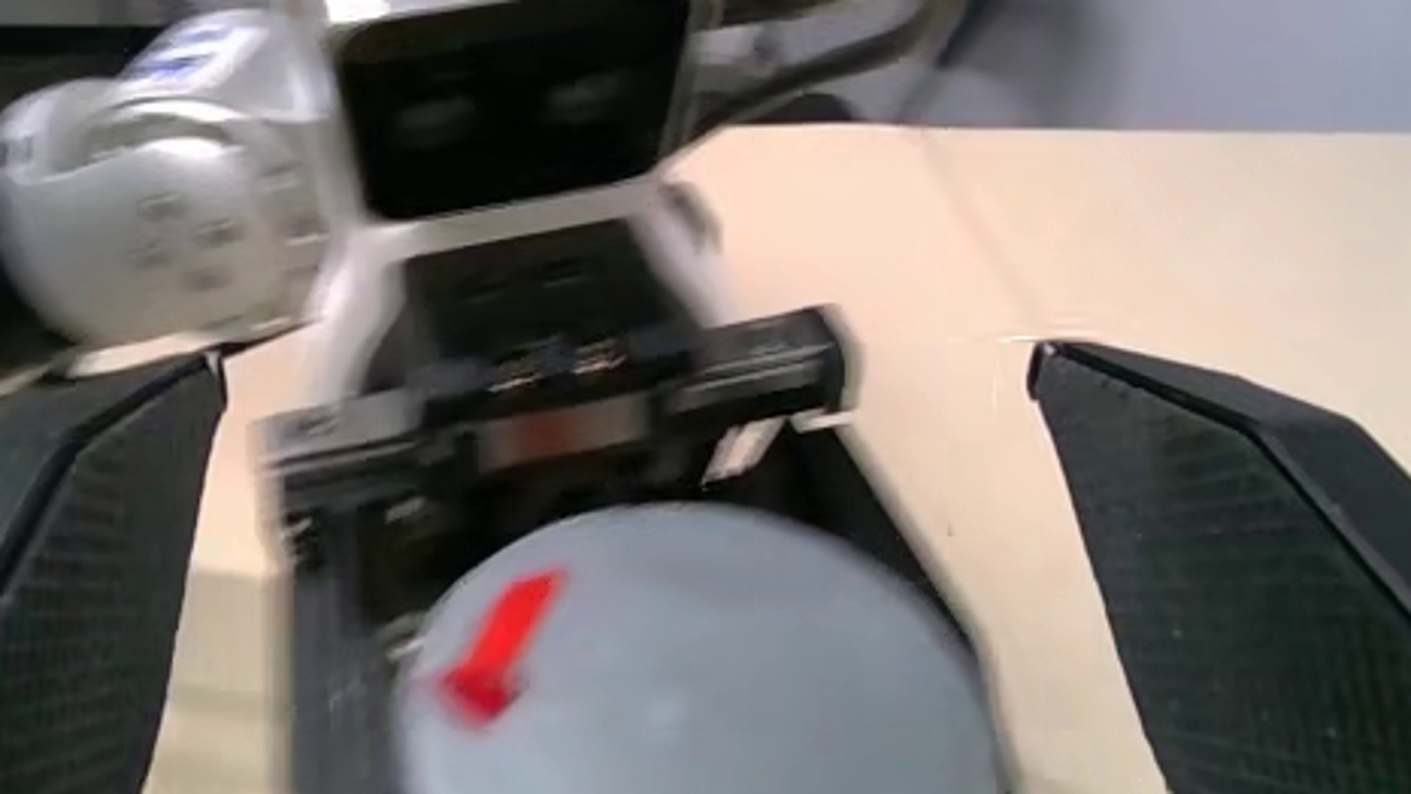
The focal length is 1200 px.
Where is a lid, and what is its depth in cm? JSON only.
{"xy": [694, 777], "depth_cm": 7.9}
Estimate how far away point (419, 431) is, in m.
0.131
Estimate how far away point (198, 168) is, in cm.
22.7
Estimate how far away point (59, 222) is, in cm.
23.0
